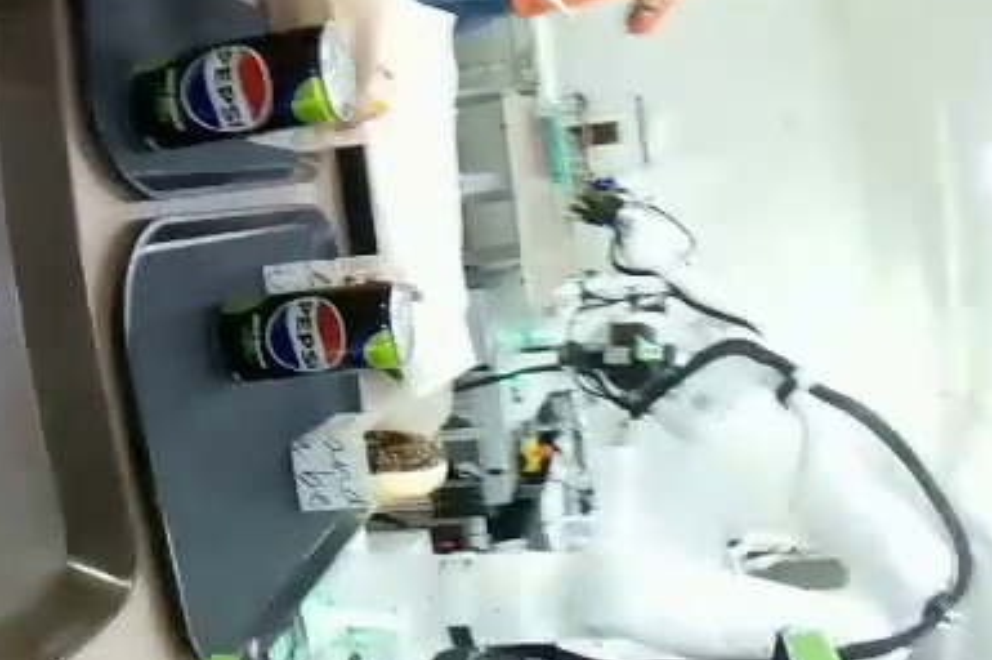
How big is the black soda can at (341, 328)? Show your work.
Physical span ≈ 11.9 cm
Edges: (220, 338), (410, 323)
Span in pixels = √((410 - 220)² + (338 - 323)²) = 191 px
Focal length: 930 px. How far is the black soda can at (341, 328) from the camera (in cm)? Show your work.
Depth = focal length · physical span / span in pixels = 930 · 11.9 / 191 = 57.9 cm
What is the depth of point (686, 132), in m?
3.559
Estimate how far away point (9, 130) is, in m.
0.343
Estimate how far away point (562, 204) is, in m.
2.467
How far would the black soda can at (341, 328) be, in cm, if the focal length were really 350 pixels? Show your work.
Depth = focal length · physical span / span in pixels = 350 · 11.9 / 191 = 21.8 cm
